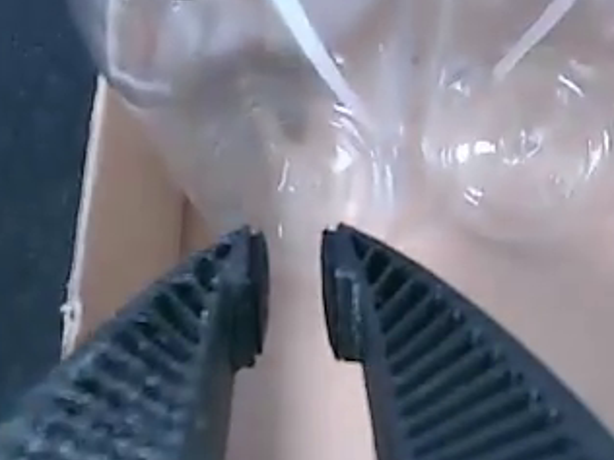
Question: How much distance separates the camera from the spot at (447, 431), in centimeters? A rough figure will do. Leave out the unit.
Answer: 9

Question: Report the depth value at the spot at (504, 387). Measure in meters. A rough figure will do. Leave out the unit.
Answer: 0.10

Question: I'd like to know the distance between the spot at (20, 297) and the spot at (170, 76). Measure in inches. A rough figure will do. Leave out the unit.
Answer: 3

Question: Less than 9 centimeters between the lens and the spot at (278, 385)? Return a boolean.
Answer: false

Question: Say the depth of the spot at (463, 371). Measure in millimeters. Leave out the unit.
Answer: 100

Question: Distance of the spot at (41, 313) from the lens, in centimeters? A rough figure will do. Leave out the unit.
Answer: 18

